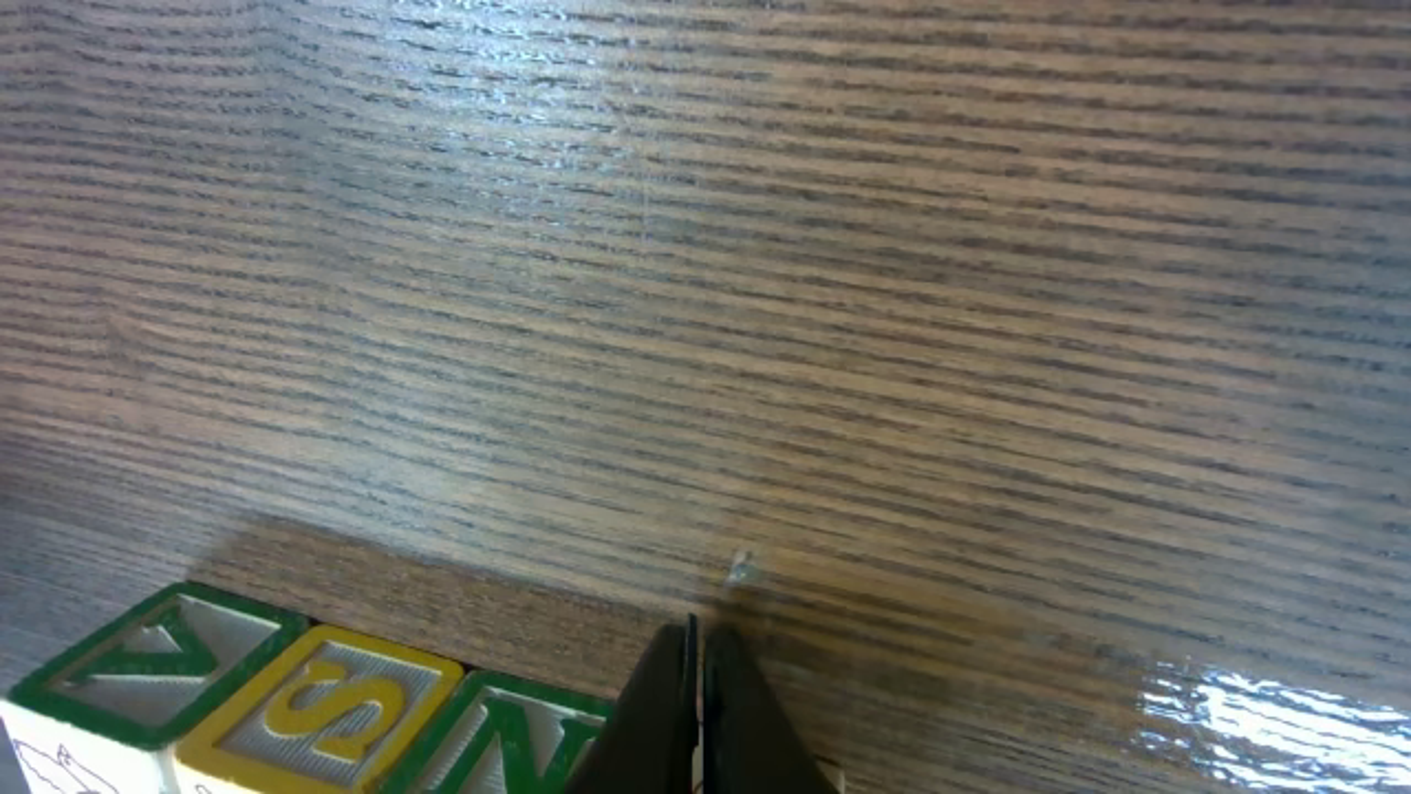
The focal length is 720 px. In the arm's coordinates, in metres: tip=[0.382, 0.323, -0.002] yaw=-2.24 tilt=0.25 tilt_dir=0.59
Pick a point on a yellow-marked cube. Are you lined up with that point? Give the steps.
Yellow-marked cube: at (316, 726)
Going straight down, the gripper lands at: (709, 623)
Offset right in the image ~ -0.054 m
Offset up in the image ~ -0.015 m
Image right, in the arm's axes = (cos(yaw), sin(yaw)) = (cos(-2.24), sin(-2.24)) = (-0.620, -0.784)
Image up, in the arm's axes = (-sin(yaw), cos(yaw)) = (0.784, -0.620)
Move = offset right * image right + offset up * image up = -0.054 * (-0.620, -0.784) + (-0.015) * (0.784, -0.620) = (0.022, 0.052) m
New position = tip + move = (0.382, 0.323) + (0.022, 0.052) = (0.404, 0.375) m
Length of the move = sqrt(0.022**2 + 0.052**2) = 0.056 m
Lined up (within 0.02 m)? 0.056 >= 0.02, so no
